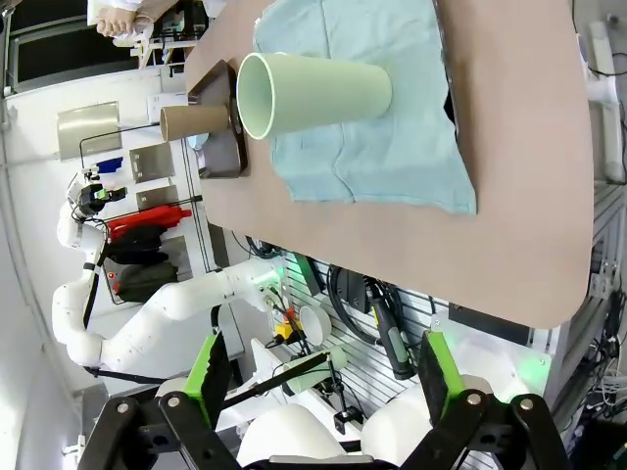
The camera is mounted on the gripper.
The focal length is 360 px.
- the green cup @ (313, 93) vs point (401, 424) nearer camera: the green cup @ (313, 93)
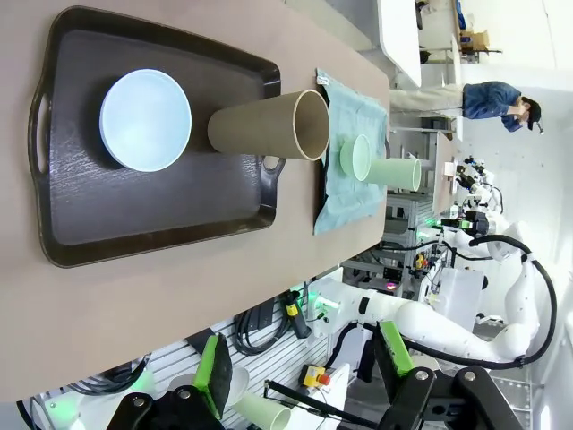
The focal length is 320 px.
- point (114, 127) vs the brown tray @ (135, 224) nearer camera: point (114, 127)
